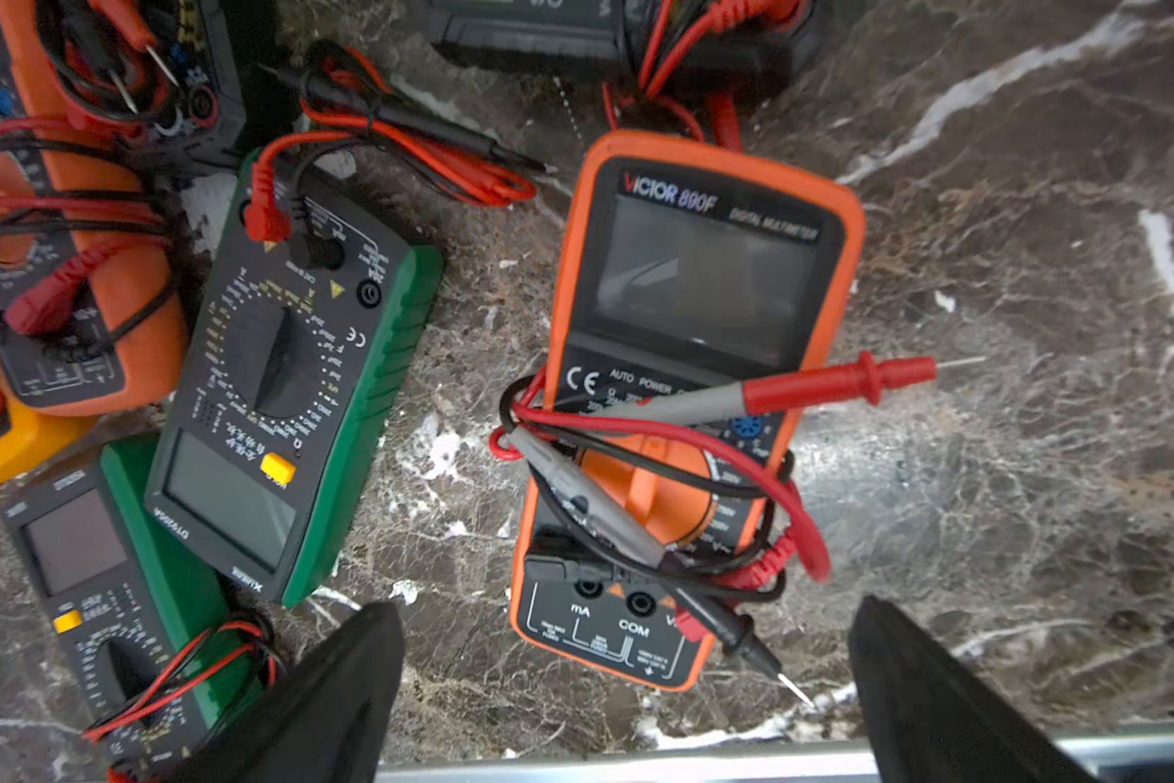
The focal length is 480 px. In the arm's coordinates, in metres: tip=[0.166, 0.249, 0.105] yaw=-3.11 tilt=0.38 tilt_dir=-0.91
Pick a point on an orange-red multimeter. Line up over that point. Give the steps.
Orange-red multimeter: pixel (712, 242)
Going straight down, the gripper lands at: (666, 507)
Offset right in the picture ≈ 0.010 m
Offset up in the picture ≈ 0.074 m
Picture right, in the arm's axes = (cos(yaw), sin(yaw)) = (cos(-3.11), sin(-3.11)) = (-1.000, -0.032)
Picture up, in the arm's axes = (-sin(yaw), cos(yaw)) = (0.032, -1.000)
Move = offset right × picture right + offset up × picture up = 0.010 × (-1.000, -0.032) + 0.074 × (0.032, -1.000) = (-0.008, -0.074) m
Target = tip + move = (0.166, 0.249) + (-0.008, -0.074) = (0.158, 0.175) m
Distance to move = √((-0.008)² + (-0.074)²) = 0.074 m
Lined up before the move (within 0.02 m)? 0.074 ≥ 0.02, so no
